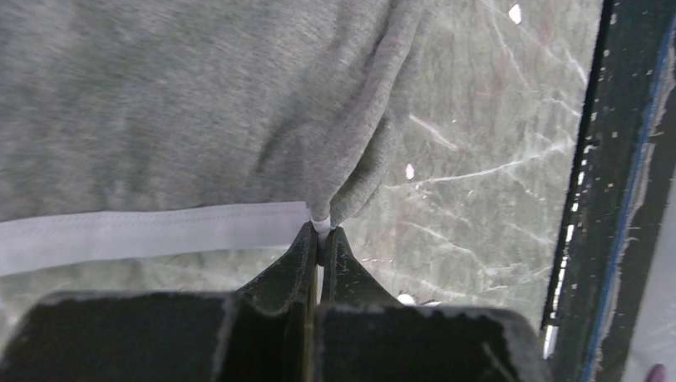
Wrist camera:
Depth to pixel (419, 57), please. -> 17.8 centimeters.
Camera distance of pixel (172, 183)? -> 14.1 centimeters.
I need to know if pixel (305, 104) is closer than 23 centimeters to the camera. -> Yes.
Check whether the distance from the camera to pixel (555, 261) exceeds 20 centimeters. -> Yes.
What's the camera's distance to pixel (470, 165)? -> 20.8 centimeters.
